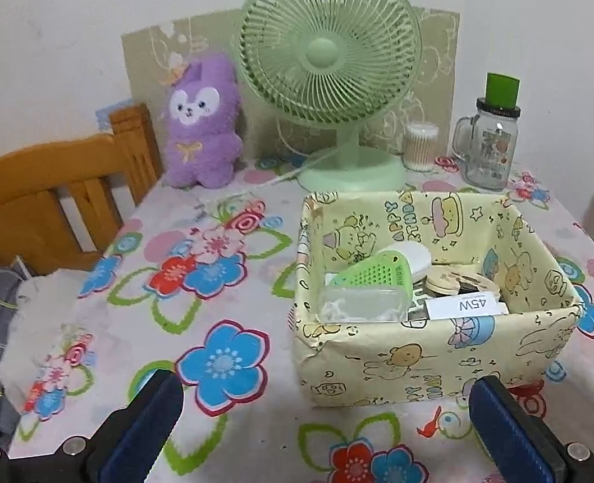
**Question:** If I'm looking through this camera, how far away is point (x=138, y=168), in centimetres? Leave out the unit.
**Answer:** 61.4

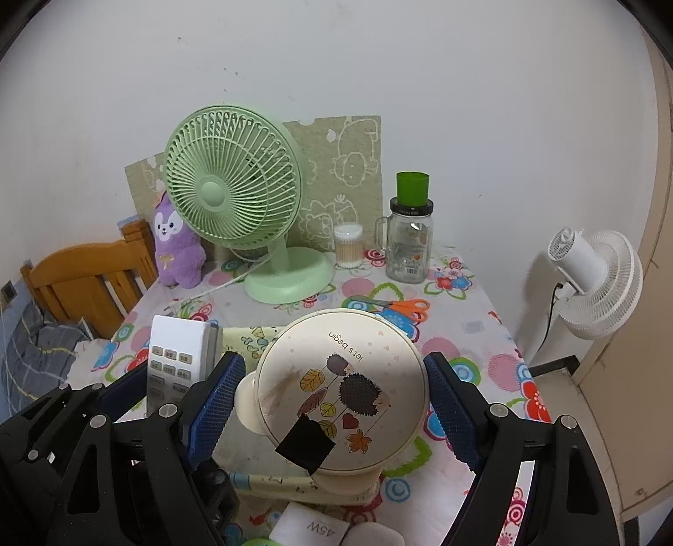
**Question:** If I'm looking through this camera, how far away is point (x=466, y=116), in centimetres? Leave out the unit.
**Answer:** 43.5

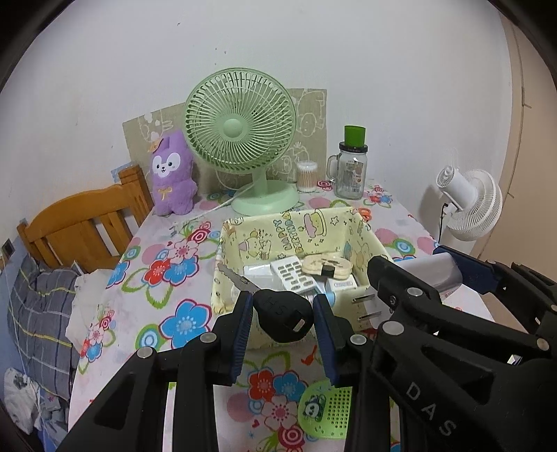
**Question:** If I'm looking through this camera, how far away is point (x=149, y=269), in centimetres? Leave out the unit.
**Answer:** 37.0

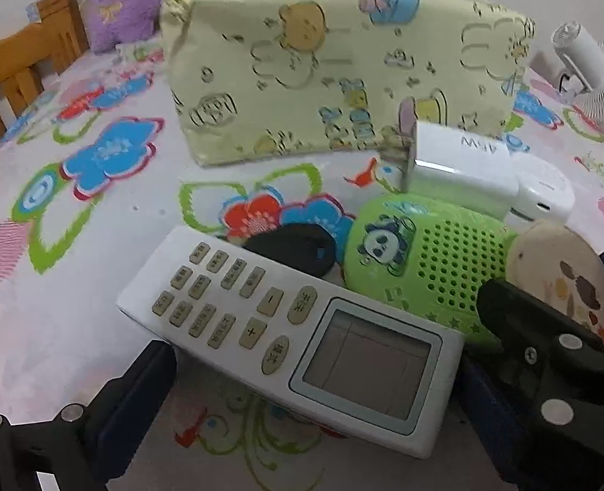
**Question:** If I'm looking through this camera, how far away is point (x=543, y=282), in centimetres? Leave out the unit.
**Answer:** 10.3

